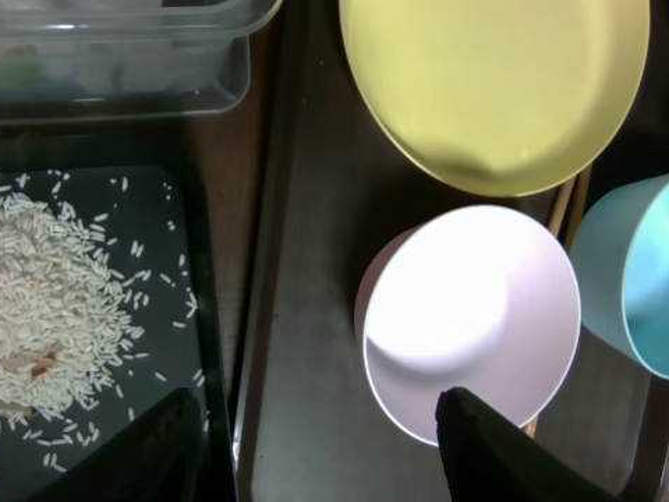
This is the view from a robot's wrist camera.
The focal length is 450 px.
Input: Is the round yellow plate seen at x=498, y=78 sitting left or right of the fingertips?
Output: Right
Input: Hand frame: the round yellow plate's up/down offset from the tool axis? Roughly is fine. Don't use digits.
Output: Up five centimetres
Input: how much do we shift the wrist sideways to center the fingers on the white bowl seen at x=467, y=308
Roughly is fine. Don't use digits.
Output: Right nine centimetres
